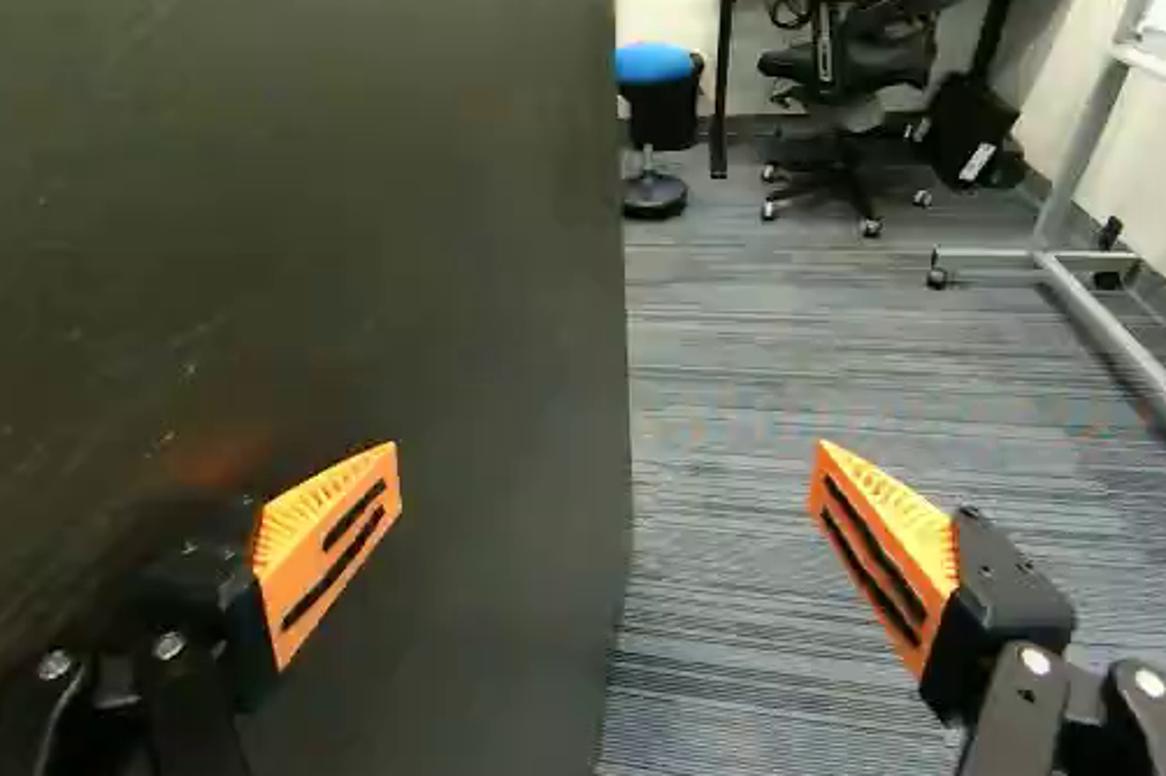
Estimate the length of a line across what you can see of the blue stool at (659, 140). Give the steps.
Actual size ≈ 60.5 cm
Opposite edges: (659, 45), (659, 217)
Size in pixels = 217 − 45 = 172 px
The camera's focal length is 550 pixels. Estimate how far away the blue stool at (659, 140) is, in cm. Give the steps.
Distance from the camera = focal length × actual size ÷ size in pixels = 550 × 60.5 ÷ 172 = 193.5 cm
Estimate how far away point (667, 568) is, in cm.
104.3
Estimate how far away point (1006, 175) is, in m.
2.17
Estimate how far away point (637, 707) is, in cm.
85.9
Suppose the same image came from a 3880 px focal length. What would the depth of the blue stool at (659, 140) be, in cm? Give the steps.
Distance from the camera = focal length × actual size ÷ size in pixels = 3880 × 60.5 ÷ 172 = 1364.8 cm
